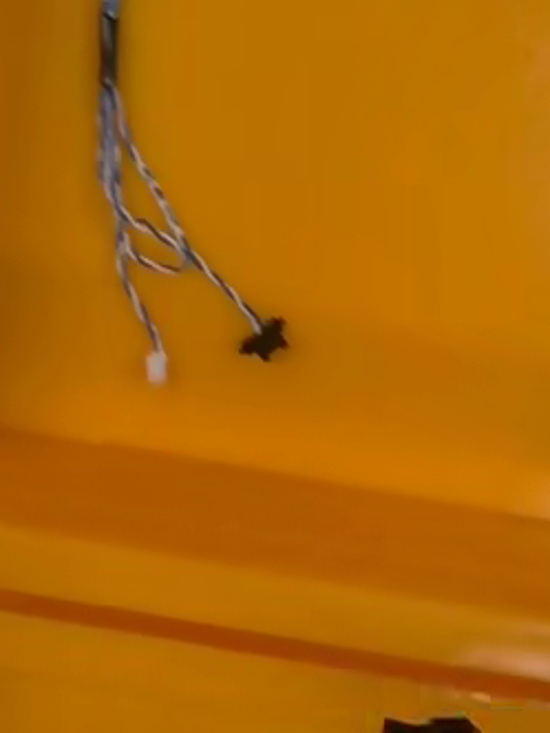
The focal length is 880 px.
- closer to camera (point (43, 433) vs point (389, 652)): Point (389, 652).
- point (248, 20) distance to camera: 24 cm.
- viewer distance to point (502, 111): 25 cm.
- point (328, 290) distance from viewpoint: 25 cm.
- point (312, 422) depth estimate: 26 cm.
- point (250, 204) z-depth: 25 cm.
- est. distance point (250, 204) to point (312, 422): 7 cm.
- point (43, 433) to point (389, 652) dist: 12 cm.
